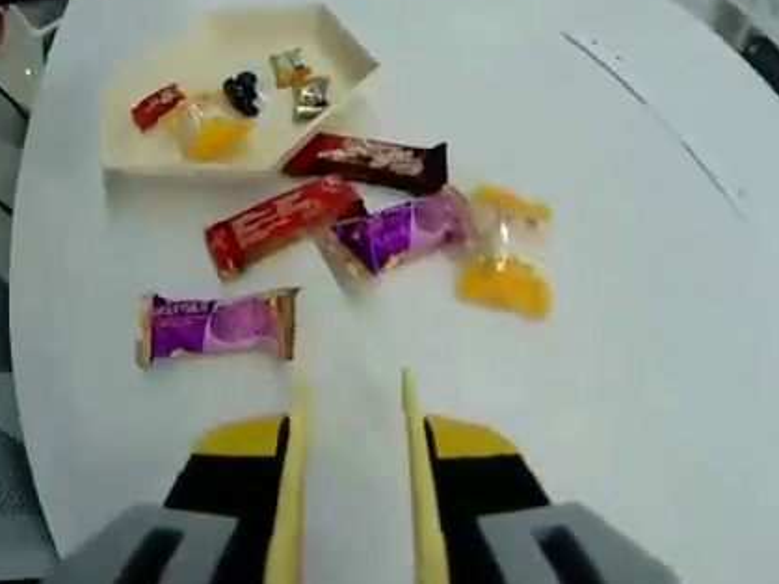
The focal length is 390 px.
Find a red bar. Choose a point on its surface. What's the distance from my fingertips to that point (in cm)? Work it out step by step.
Where the fingertips would meet: pixel (390, 406), depth ~ 12.8 cm
Red bar: pixel (281, 227), depth ~ 20.6 cm
Forward = object depth - fingertip depth = 20.6 - 12.8 = 7.8 cm
Right of the fingertips ~ -5.2 cm
Down from the fingertips ~ -6.6 cm
Distance = sqrt(forward**2 + right**2 + down**2) = sqrt(7.8**2 + (-5.2)**2 + (-6.6)**2) = 11.5 cm
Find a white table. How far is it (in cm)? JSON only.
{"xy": [664, 257], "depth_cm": 21.1}
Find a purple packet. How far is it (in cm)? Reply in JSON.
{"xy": [218, 326], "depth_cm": 17.3}
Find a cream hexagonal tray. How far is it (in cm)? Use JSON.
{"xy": [240, 90], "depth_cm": 26.0}
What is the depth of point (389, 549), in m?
0.138
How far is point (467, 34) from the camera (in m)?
0.332
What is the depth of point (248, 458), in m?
0.079
